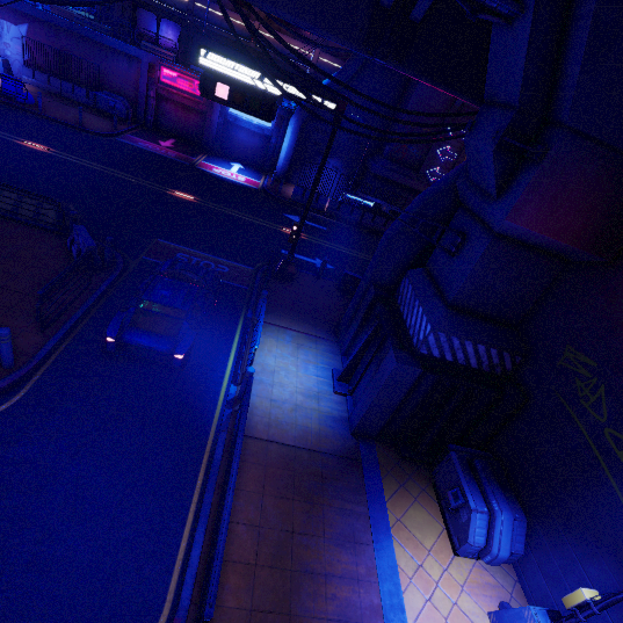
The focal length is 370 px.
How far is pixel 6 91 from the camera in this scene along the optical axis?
75.6 ft

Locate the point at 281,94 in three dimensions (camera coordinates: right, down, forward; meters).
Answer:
(-1.03, -7.36, 12.91)

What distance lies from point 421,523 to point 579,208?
7.71 meters

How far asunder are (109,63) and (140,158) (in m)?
9.84

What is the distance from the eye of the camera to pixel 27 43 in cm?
2632

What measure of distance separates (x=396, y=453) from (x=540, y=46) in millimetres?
9436

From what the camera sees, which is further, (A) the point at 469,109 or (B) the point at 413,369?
(A) the point at 469,109

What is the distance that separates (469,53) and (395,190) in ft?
55.1

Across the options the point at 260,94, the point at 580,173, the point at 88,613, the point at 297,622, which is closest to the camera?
the point at 88,613

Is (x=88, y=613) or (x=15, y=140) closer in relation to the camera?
(x=88, y=613)

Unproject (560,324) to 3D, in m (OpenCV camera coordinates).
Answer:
(6.30, 0.34, 9.38)

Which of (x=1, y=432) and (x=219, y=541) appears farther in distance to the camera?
(x=1, y=432)

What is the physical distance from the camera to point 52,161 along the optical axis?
18.4m

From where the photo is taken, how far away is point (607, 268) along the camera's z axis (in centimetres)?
863

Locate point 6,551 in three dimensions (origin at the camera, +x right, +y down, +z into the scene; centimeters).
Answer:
(-496, 391, 589)

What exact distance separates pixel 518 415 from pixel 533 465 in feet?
4.33

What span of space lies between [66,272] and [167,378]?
385 cm

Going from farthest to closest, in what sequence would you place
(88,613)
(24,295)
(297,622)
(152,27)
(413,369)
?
1. (152,27)
2. (24,295)
3. (413,369)
4. (297,622)
5. (88,613)

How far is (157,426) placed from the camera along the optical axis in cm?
865

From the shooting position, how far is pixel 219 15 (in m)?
29.5

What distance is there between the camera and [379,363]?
33.2 feet

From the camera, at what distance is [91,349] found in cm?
983

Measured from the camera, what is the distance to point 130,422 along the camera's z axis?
849cm
